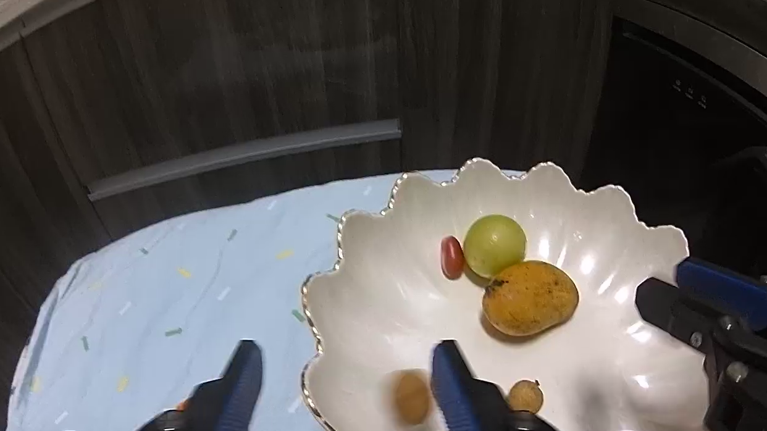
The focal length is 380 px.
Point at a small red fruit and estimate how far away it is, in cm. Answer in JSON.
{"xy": [452, 256], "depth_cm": 28.1}
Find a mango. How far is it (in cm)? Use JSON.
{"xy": [529, 298], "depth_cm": 22.2}
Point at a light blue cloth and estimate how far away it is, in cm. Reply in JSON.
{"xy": [154, 301], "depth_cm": 29.9}
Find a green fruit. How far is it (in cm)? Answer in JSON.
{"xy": [495, 244], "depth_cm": 25.3}
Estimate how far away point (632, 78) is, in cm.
47.0
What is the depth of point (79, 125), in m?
0.50
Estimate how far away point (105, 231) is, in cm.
65.7
